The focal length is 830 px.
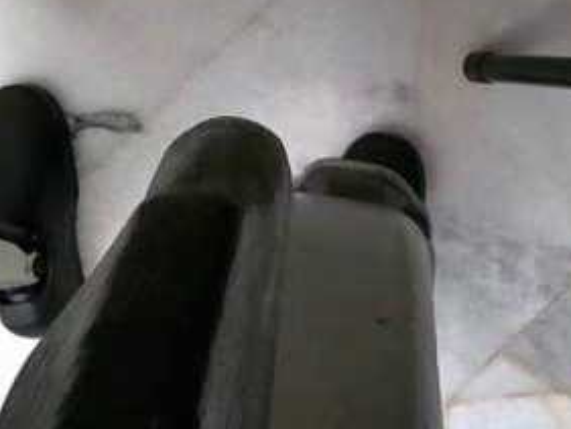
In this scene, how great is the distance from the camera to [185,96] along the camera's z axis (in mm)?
646

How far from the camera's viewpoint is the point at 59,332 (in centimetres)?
6.7

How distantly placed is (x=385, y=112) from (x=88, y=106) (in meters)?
0.233

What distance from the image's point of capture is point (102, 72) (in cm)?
65.2

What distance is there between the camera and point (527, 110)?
61.1 centimetres

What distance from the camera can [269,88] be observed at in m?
0.636

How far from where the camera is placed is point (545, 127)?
0.611 meters

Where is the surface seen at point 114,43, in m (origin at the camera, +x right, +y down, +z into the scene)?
(-0.134, -0.134, 0.646)

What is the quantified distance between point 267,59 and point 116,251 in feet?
1.879

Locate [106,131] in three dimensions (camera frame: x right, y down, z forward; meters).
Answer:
(-0.140, -0.067, 0.660)

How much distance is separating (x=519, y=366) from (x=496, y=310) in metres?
0.048

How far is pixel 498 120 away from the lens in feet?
2.019

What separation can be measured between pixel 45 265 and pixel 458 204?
0.308 m

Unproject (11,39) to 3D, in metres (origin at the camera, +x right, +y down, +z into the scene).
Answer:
(-0.216, -0.139, 0.658)

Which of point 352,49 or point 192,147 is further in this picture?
point 352,49

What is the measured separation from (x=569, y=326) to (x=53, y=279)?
0.391 meters

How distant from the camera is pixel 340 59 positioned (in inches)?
24.58

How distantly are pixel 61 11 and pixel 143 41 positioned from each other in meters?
0.069

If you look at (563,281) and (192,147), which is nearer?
(192,147)

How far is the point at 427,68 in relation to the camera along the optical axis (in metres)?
0.616
